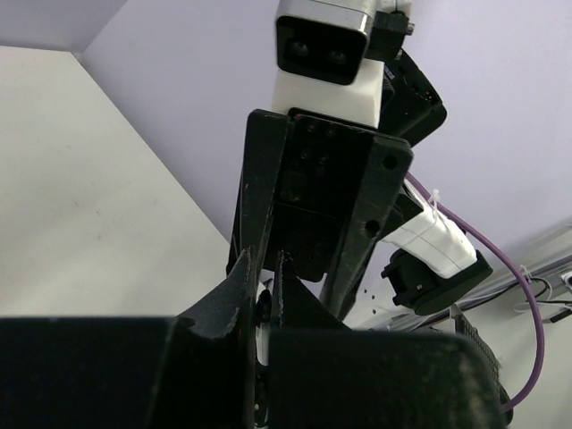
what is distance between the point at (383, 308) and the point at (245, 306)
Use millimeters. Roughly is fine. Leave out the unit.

500

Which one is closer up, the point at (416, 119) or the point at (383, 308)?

point at (416, 119)

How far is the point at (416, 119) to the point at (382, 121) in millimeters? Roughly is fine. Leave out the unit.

26

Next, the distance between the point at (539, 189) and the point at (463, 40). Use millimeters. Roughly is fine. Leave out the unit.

390

